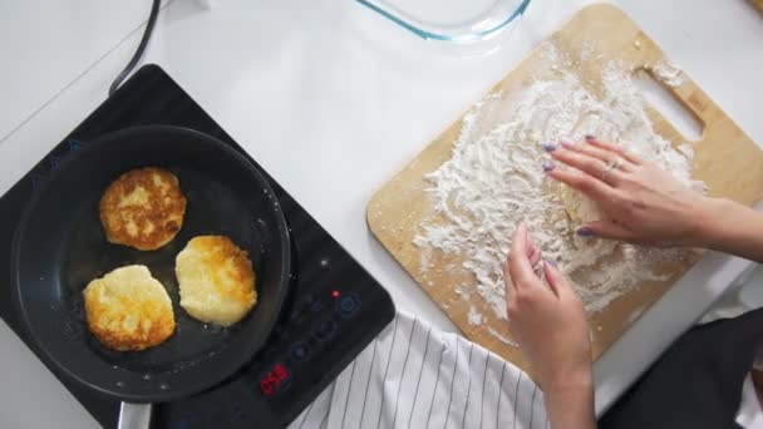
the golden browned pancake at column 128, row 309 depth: 909 mm
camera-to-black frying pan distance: 937 mm
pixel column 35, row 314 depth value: 895 mm
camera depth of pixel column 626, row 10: 1047 mm
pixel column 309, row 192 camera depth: 1003 mm
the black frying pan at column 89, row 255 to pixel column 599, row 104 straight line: 546 mm
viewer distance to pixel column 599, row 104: 1020 mm
